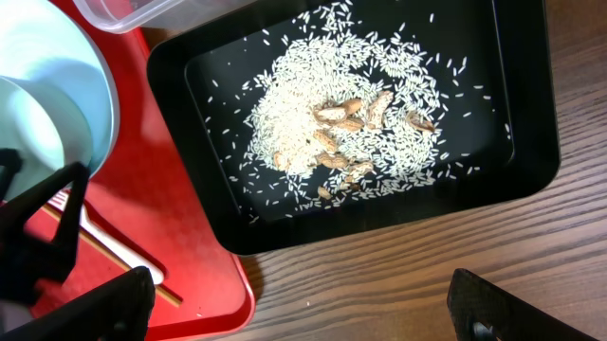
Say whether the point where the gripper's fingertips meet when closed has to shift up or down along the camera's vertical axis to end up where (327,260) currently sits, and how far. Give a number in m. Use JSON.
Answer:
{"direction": "down", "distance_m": 0.055}

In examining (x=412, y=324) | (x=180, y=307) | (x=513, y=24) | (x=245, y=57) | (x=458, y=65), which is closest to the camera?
(x=513, y=24)

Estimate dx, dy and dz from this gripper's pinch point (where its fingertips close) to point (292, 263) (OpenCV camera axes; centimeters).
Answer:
(-0.8, 6.1, 21.9)

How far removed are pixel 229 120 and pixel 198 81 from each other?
4.3cm

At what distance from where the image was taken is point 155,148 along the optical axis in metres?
0.296

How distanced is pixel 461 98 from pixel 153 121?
0.269m

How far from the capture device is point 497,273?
28.2 centimetres

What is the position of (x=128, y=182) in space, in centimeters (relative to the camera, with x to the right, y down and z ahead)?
(-17.6, 1.3, 31.3)

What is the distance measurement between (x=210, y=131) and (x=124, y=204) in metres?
0.131

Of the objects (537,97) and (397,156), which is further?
(397,156)

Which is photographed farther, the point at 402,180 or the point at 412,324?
the point at 412,324

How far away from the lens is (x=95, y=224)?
33.0cm

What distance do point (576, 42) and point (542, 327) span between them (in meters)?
0.250

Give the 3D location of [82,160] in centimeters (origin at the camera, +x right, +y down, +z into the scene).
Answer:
(-19.8, -0.8, 27.7)

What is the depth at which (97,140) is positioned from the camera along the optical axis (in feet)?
0.955

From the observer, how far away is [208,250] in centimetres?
32.3

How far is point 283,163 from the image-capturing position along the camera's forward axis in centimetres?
27.6

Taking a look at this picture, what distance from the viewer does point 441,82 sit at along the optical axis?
0.780 feet

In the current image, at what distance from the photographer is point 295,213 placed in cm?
29.3

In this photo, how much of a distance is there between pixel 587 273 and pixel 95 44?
0.474 metres

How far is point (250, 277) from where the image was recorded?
0.327 metres

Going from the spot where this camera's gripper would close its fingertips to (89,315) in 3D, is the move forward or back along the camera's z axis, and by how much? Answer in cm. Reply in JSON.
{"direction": "back", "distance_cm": 2.8}

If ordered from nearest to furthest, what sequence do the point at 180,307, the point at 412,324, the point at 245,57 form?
1. the point at 245,57
2. the point at 412,324
3. the point at 180,307

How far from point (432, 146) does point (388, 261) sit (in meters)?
0.119

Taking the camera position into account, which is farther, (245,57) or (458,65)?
(245,57)

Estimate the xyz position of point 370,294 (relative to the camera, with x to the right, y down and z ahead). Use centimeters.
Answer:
(7.1, 12.6, 31.0)

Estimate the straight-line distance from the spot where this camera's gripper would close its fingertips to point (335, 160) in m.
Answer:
0.175
